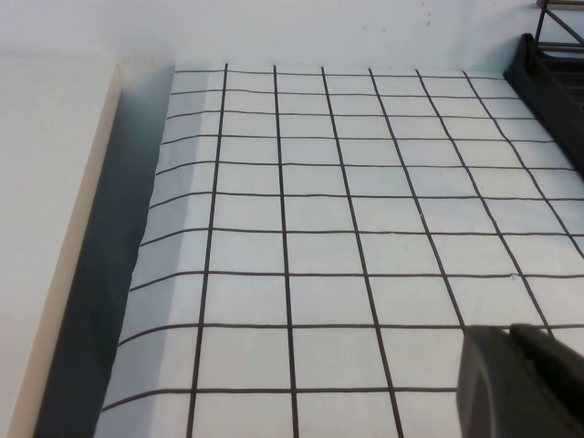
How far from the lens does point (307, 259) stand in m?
0.392

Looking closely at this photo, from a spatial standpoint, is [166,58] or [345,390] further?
[166,58]

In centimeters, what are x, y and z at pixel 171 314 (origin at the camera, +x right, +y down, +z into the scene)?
(-7.7, 5.6, 34.7)

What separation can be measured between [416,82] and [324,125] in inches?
5.80

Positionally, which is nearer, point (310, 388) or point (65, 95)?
point (310, 388)

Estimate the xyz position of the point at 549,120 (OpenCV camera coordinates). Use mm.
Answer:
(250, -101, 547)

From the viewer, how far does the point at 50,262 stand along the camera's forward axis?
13.97 inches

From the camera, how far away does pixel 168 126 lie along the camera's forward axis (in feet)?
1.669

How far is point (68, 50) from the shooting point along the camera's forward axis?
22.35 inches

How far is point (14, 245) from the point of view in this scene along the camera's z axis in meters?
0.363

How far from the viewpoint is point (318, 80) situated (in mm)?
593

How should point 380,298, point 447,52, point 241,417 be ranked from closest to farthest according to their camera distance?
point 241,417 → point 380,298 → point 447,52

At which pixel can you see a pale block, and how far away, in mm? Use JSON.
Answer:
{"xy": [46, 228], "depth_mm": 377}

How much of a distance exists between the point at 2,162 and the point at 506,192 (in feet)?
1.322

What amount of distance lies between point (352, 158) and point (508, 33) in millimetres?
266

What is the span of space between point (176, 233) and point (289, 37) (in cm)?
28.3

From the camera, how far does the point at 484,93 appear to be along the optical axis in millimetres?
603

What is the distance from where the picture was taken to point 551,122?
0.544 m
